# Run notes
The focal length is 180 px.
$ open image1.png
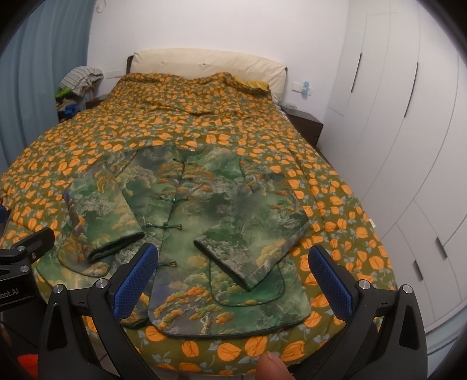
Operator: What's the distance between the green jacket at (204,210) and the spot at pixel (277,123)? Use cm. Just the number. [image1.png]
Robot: 98.7
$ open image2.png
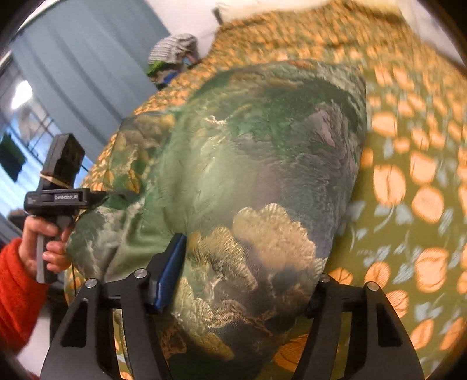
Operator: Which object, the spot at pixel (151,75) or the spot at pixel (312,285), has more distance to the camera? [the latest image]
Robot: spot at pixel (151,75)
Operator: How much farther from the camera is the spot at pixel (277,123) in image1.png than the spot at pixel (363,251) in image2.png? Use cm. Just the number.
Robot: 104.2
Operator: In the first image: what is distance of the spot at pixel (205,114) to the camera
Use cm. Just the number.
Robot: 111.7
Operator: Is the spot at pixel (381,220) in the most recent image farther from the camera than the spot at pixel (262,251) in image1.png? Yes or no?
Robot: No
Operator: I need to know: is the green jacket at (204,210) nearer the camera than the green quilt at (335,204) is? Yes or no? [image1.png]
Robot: Yes
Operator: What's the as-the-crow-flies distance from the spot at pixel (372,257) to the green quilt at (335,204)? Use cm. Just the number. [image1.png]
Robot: 21.5
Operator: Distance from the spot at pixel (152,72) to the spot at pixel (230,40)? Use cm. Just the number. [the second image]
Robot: 91.6
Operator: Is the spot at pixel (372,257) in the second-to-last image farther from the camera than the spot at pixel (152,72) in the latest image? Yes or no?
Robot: No
